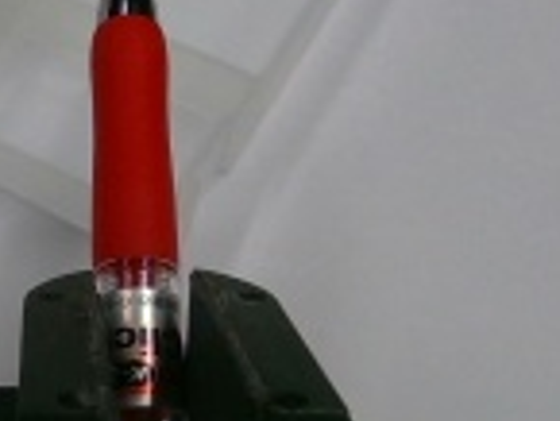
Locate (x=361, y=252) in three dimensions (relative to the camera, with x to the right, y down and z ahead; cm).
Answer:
(1.7, 1.0, 19.4)

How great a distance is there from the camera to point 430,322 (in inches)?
7.42

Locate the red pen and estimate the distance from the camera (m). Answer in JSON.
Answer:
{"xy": [133, 148], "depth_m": 0.098}

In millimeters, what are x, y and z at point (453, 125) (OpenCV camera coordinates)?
(39, -19, 216)

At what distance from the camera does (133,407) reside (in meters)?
0.09

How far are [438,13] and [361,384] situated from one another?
10.3cm

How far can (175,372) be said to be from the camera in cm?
9.3

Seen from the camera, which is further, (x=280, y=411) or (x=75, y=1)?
(x=75, y=1)

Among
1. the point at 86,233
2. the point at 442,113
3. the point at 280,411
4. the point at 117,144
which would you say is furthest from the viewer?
the point at 442,113

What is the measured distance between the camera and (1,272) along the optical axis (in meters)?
0.18

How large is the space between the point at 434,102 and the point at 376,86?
0.01 m

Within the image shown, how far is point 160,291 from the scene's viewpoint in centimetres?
9.3

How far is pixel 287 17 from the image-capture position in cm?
22.6

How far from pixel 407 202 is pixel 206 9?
0.237 ft

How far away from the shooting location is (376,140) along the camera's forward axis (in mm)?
210

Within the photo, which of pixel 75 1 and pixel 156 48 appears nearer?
pixel 156 48

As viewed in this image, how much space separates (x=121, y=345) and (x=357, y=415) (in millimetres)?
95

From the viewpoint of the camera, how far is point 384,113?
21.5 centimetres
